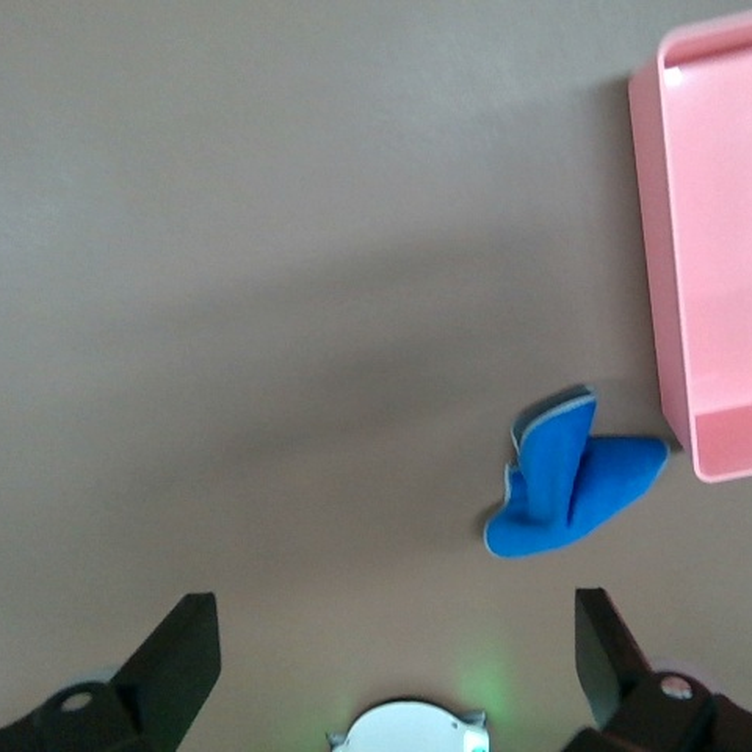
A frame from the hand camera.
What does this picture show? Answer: It shows a gripper's view of a plain greyish surface with a folded blue cloth and a pink container on it.
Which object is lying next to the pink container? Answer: A folded blue cloth is lying next to the pink container.
How far away is the cloth at column 569, row 488 from the hand's fingertips in cm? Leave out the unit. Answer: 36.3
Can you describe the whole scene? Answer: A plain grey-brown surface fills most of the view, with a pink container at the right edge and a crumpled blue cloth beside it. Two dark gripper fingers reach in from the bottom corners, and a rounded white part with a greenish glow near it sits between them at the bottom edge.
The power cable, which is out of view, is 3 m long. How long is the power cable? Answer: 3 m
